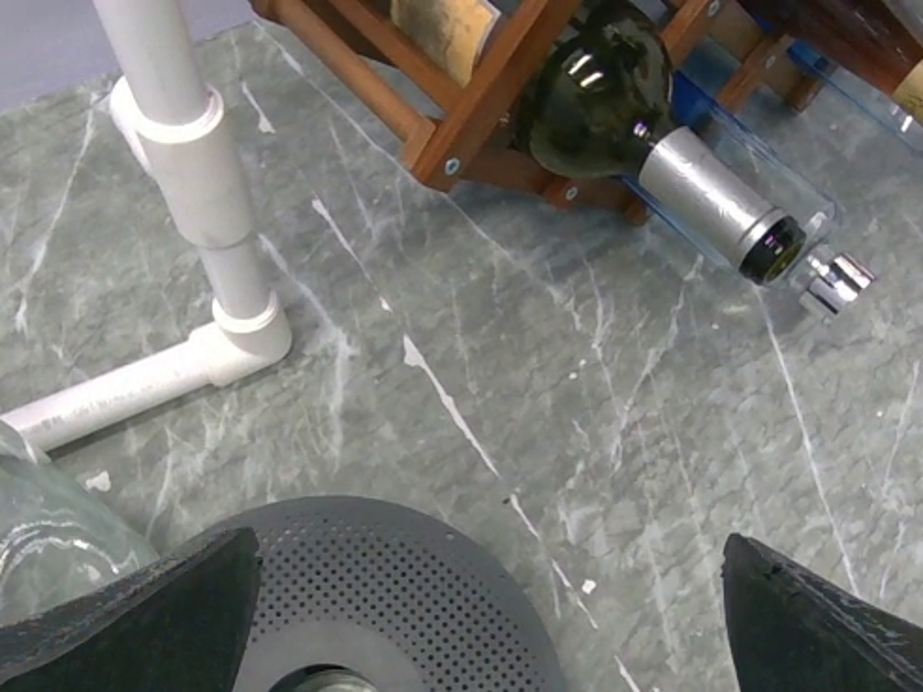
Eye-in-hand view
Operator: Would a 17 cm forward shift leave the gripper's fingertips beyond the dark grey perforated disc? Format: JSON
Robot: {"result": true}
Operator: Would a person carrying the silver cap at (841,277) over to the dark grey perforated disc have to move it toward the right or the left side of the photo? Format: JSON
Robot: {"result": "left"}
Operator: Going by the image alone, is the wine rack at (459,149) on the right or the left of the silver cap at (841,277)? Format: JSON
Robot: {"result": "left"}
